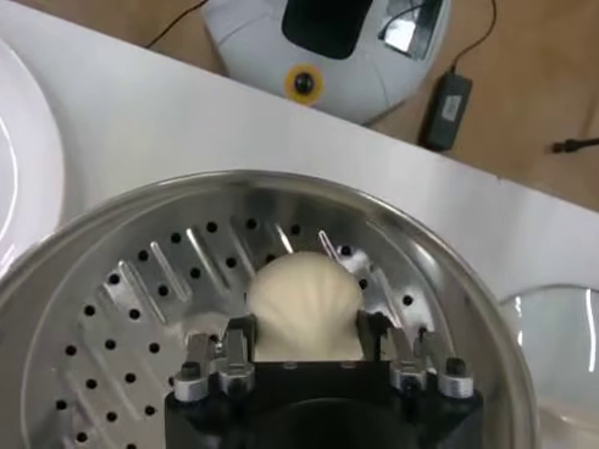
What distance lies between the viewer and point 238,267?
0.833ft

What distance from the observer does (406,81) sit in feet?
3.09

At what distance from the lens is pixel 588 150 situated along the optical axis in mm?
1253

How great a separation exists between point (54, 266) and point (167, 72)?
0.24m

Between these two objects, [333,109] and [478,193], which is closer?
[478,193]

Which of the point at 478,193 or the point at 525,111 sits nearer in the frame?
the point at 478,193

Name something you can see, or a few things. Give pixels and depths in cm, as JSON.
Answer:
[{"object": "cream baozi", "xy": [303, 300], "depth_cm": 23.1}]

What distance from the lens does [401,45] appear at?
96.9cm

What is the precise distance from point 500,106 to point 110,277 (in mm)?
1264

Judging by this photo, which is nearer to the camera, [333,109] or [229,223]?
[229,223]

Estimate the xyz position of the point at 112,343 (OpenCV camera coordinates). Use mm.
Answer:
(-120, 76, 253)

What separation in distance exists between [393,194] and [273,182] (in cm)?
25.6

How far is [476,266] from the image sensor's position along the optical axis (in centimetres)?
43.2

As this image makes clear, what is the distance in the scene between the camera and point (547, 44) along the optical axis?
121.7 centimetres

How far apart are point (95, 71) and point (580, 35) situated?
55.46 inches

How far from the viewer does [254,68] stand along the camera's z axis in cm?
90.0

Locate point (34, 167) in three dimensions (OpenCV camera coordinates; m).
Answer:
(-0.235, -0.050, 0.350)

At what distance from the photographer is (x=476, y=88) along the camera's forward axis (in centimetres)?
119.9
